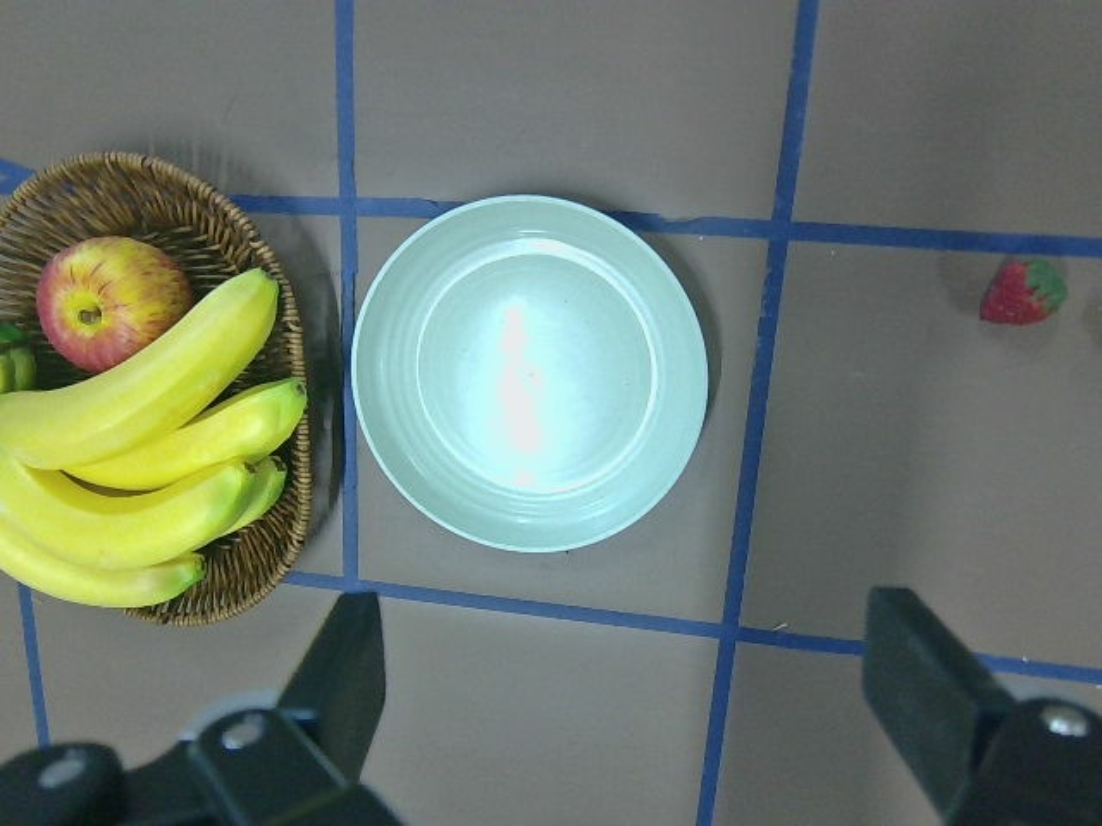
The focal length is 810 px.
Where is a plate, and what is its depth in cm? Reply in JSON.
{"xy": [529, 362], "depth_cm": 45.1}
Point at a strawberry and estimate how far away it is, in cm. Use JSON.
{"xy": [1027, 291], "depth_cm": 38.4}
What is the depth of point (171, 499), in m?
0.428
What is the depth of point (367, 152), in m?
0.442
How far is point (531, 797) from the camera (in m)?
0.533
